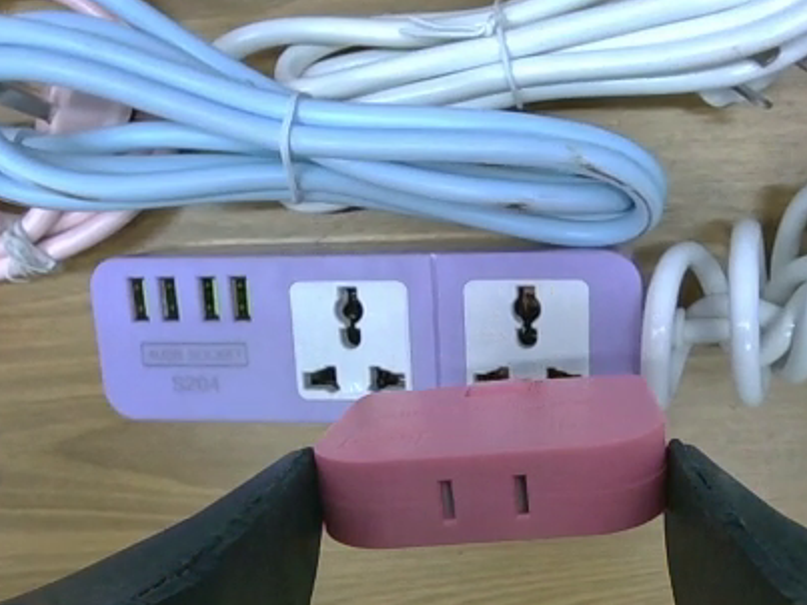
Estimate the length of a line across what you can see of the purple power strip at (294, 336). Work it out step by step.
Real size ≈ 15.6 cm
Edges: (99, 338), (639, 335)
Size in the image = sqrt((639 - 99)^2 + (338 - 335)^2) = 540 px
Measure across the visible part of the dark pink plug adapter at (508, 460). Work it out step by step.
Real size ≈ 6.1 cm
Edges: (318, 474), (666, 449)
Size in the image = sqrt((666 - 318)^2 + (474 - 449)^2) = 349 px
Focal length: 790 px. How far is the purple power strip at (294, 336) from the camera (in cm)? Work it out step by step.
Distance = focal length * real size / size in the image = 790 * 15.6 / 540 = 22.8 cm
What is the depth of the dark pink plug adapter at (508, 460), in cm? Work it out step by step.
Distance = focal length * real size / size in the image = 790 * 6.1 / 349 = 13.8 cm
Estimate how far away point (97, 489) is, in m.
0.273
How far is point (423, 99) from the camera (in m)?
0.210
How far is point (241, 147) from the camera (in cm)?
20.3
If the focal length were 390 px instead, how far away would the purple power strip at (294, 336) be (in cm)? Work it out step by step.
Distance = focal length * real size / size in the image = 390 * 15.6 / 540 = 11.3 cm
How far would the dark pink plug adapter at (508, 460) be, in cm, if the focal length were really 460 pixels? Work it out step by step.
Distance = focal length * real size / size in the image = 460 * 6.1 / 349 = 8.0 cm
